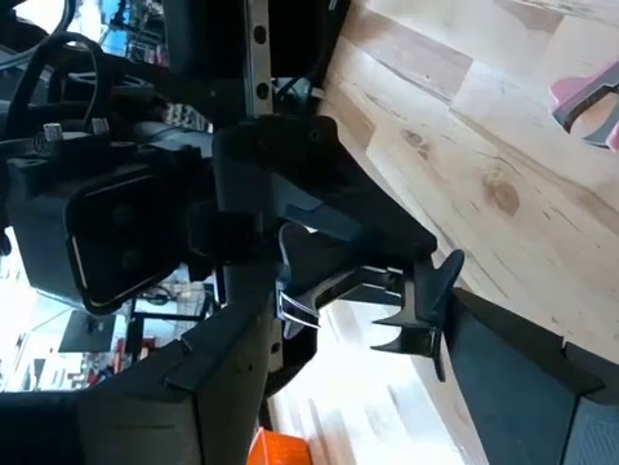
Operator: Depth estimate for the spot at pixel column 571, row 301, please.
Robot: 0.228 meters
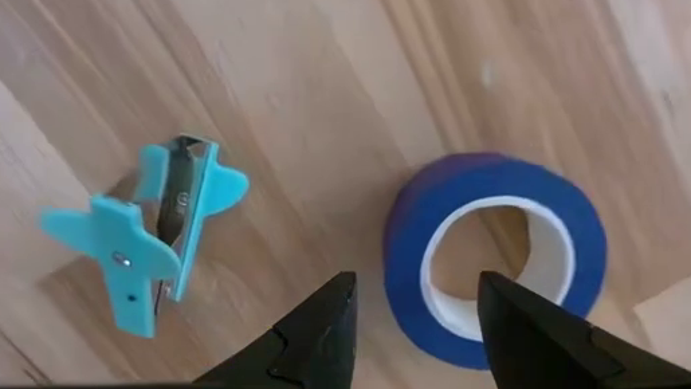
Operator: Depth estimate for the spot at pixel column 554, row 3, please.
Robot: 0.126 meters
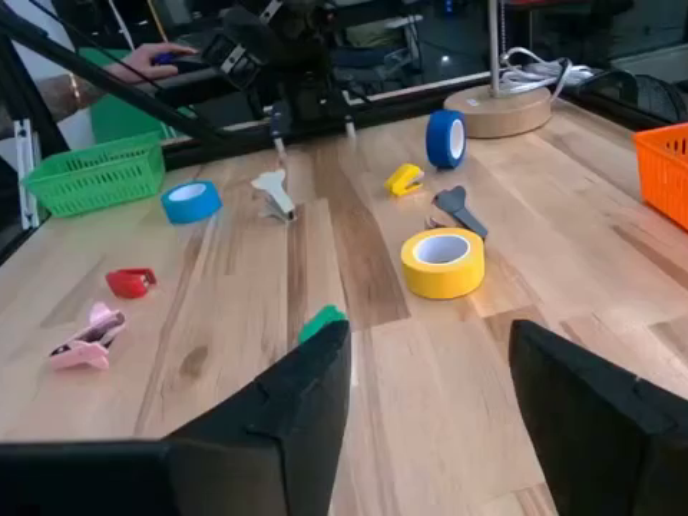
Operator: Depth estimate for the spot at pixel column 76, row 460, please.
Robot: 0.038 meters
